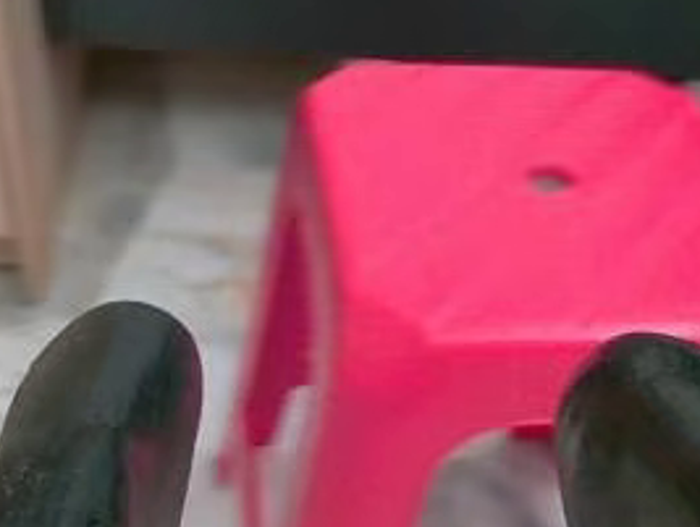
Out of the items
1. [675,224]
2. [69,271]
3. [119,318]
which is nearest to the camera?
[119,318]

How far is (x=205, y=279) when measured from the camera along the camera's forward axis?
3.761 ft

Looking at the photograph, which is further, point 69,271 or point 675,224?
point 69,271

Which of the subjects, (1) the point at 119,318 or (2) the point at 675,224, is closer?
(1) the point at 119,318

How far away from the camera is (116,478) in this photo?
7.0 cm

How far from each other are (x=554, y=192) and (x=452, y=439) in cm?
15.0

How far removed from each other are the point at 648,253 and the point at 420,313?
0.436 ft

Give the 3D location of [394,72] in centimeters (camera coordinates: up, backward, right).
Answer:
(11.7, -67.1, 2.6)

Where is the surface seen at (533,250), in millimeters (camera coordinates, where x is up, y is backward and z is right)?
(6, -544, 91)

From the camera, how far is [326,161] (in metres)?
0.594

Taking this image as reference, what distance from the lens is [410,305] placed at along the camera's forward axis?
50.2cm

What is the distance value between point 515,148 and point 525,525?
0.434 meters

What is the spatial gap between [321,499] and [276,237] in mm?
239

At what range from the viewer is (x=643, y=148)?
24.77 inches

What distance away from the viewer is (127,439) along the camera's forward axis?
0.247 ft

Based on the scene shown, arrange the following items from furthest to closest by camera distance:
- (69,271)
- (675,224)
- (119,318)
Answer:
(69,271) > (675,224) > (119,318)

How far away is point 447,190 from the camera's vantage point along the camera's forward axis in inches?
22.68

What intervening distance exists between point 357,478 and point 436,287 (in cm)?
10.7

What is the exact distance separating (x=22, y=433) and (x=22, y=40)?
0.954m

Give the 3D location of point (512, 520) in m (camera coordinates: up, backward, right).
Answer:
(-0.226, -0.933, 0.141)

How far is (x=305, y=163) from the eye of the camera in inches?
24.96

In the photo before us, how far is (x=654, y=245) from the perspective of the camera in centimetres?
55.7
